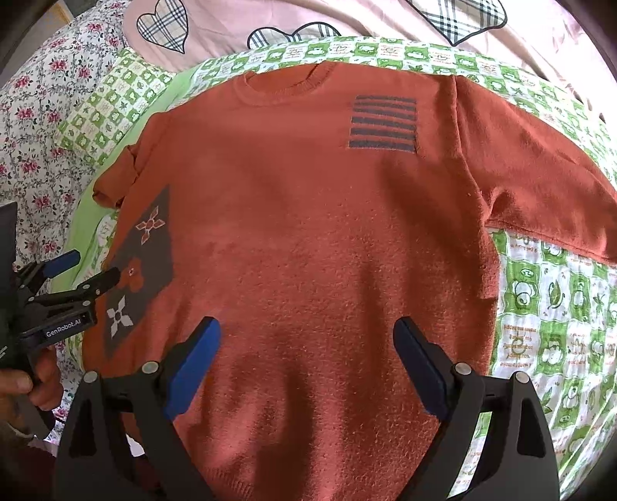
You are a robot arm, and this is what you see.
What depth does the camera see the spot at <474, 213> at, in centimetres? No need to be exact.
14 cm.
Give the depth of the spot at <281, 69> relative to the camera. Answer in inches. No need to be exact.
10 in.
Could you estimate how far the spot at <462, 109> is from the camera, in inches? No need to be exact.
7 in.
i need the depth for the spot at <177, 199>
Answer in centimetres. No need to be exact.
22 cm.
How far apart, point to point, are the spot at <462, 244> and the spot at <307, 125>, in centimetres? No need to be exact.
18 cm.
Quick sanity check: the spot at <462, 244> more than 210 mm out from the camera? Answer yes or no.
No.
